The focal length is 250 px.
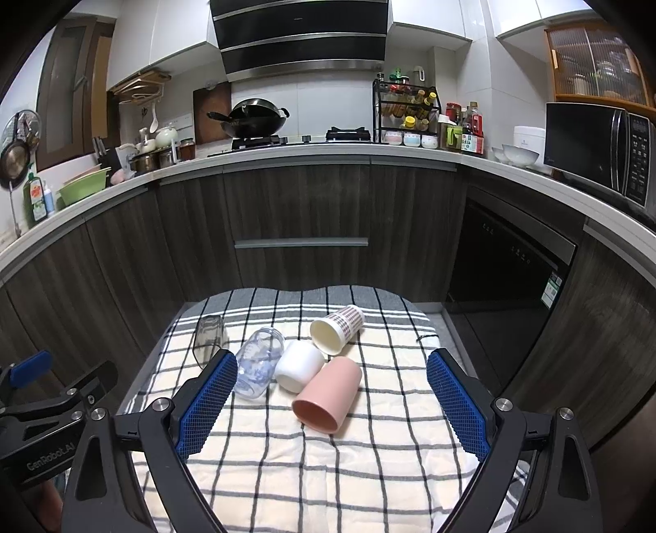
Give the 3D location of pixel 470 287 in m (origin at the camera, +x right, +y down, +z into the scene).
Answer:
(0.559, 0.021, 0.910)

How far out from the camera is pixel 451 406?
3.32 inches

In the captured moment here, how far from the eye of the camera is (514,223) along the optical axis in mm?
591

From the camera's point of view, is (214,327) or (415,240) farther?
(415,240)

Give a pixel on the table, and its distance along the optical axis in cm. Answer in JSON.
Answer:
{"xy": [369, 484], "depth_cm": 24.9}

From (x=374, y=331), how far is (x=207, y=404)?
45.2 cm

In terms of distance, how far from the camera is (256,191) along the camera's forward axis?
0.951 m

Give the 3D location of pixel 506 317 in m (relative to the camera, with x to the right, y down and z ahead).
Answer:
(0.550, 0.109, 0.648)

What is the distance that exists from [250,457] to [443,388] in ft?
1.047

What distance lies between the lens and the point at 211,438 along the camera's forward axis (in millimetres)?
299

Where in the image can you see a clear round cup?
[259, 363]

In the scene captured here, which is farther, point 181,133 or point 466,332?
point 181,133

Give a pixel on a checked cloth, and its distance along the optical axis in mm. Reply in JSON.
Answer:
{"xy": [312, 463], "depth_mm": 278}

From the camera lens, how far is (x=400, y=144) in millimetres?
1085

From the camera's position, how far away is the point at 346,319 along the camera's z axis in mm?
459

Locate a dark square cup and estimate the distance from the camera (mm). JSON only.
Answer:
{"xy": [209, 337], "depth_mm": 411}

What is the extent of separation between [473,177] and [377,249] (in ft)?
1.692

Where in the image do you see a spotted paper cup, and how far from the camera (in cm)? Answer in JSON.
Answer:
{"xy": [337, 328], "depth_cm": 43.1}

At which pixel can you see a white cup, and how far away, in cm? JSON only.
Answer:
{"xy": [298, 366], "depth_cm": 36.6}

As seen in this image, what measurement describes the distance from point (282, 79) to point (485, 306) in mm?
1567

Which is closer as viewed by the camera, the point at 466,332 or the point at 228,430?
the point at 228,430

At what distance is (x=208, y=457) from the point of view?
270 millimetres

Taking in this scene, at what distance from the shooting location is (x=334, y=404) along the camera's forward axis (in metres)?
0.302
